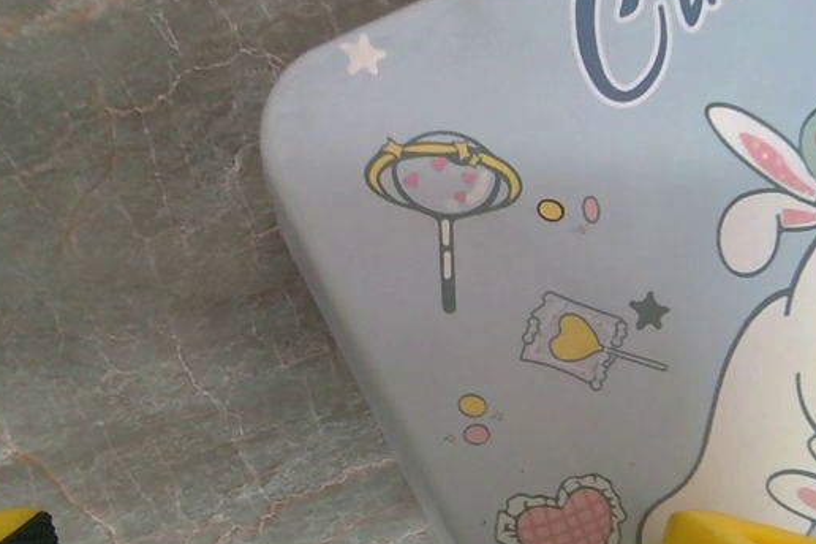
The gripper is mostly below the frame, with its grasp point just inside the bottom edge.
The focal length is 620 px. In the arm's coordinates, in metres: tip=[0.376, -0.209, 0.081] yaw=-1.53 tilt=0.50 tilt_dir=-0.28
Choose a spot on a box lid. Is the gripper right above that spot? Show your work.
Box lid: pixel (563, 279)
Spot straight below the gripper: (315, 448)
Error right in the picture ≈ 0.031 m
Error up in the picture ≈ 0.039 m
Picture right, in the arm's axes = (cos(yaw), sin(yaw)) = (cos(-1.53), sin(-1.53)) = (0.041, -0.999)
Picture up, in the arm's axes = (-sin(yaw), cos(yaw)) = (0.999, 0.041)
Move = error right × picture right + error up × picture up = 0.031 × (0.041, -0.999) + 0.039 × (0.999, 0.041) = (0.040, -0.029) m
Target = tip + move = (0.376, -0.209) + (0.040, -0.029) = (0.416, -0.238) m
Length of the move = √(0.040² + (-0.029)²) = 0.049 m
Lined up (within 0.02 m)? 0.049 ≥ 0.02, so no
